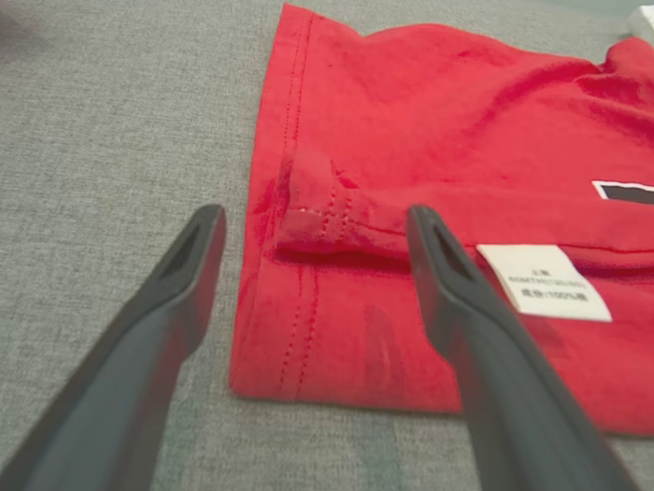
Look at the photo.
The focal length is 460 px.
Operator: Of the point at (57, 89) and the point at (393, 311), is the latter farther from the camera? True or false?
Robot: false
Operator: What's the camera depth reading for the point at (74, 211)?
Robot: 5.5 inches
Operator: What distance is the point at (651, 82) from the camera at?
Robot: 8.4 inches
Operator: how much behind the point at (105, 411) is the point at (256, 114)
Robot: 4.7 inches
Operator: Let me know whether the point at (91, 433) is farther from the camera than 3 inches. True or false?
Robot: false
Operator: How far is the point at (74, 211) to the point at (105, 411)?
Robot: 3.8 inches
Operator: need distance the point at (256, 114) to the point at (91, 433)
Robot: 5.7 inches
